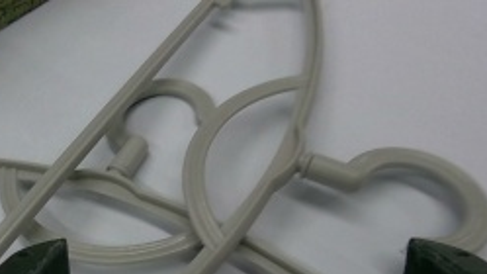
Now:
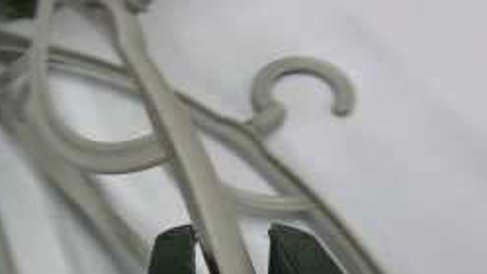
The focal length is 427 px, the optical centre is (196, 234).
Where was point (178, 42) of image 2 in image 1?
[8, 110]
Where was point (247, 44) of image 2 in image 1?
[84, 88]
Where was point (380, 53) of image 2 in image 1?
[223, 55]
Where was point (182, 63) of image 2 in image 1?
[19, 131]
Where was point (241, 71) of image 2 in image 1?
[87, 118]
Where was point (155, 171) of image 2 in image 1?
hidden
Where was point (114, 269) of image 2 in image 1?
out of view
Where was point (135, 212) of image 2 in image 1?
out of view
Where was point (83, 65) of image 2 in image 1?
out of view
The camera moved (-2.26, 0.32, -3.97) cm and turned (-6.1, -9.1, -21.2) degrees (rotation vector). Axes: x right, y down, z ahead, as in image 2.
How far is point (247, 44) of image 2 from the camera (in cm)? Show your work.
Same point in image 1: (84, 88)
Lens distortion: small
With the camera's turn undone = (84, 88) rotated by (6.1, 9.1, 21.2) degrees = (219, 20)
Disparity in x = 219 - 247 = -28 px
Pixels from centre = 219 - 196 = 23 px
Depth = (focal length * move right - pixels from centre * move ahead) / disparity = (427 * (-2.26) - 23 * (-3.97)) / (-28) = (-965.02 - (-91.31)) / (-28) = -873.71 / (-28) = 31.2 cm
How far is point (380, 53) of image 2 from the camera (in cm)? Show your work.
Same point in image 1: (223, 55)
Lens distortion: small
With the camera's turn undone = (223, 55) rotated by (6.1, 9.1, 21.2) degrees = (372, 29)
Disparity in y = 29 - 53 = -24 px
Pixels from centre = 29 - 234 = -205 px
Depth = (focal length * move down - pixels from centre * move ahead) / disparity = (427 * 0.32 - (-205) * (-3.97)) / (-24) = (136.64 - 813.85) / (-24) = -677.21 / (-24) = 28.2 cm
